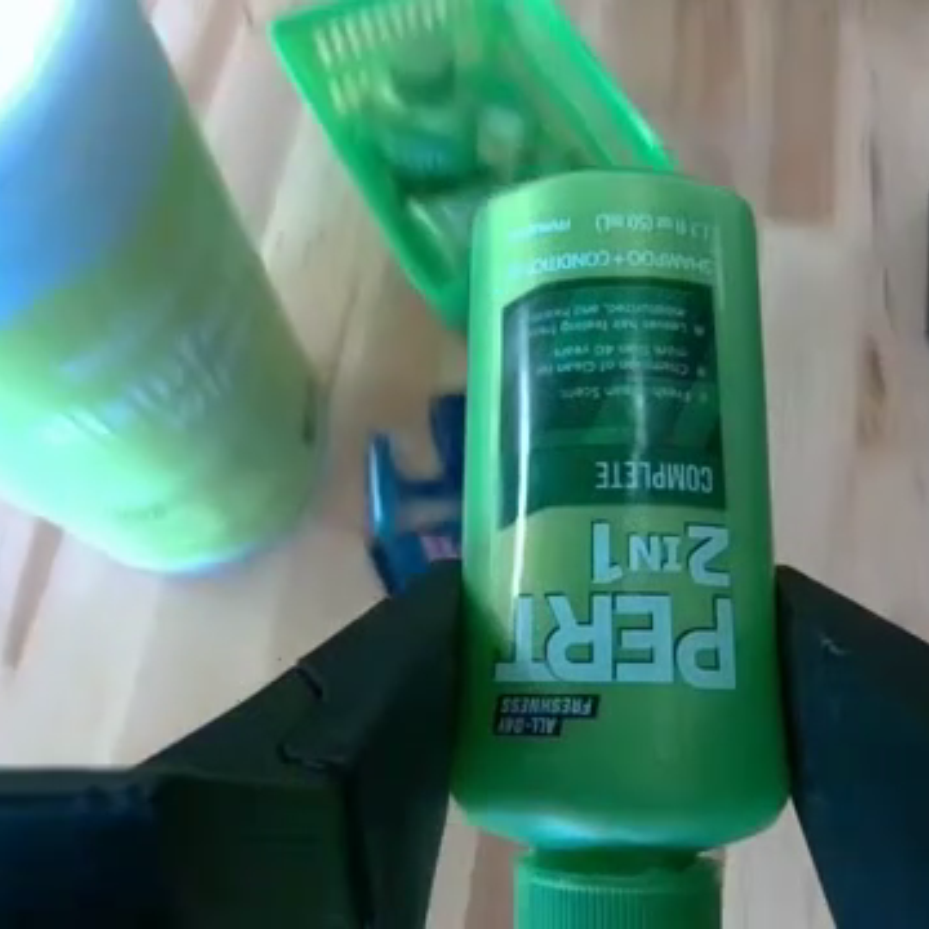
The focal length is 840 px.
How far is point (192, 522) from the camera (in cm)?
27.0
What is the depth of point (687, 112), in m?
0.410
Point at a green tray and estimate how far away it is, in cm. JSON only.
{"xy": [326, 52], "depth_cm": 35.2}
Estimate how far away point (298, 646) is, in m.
0.316
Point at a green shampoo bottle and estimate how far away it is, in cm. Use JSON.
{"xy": [623, 749], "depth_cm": 8.6}
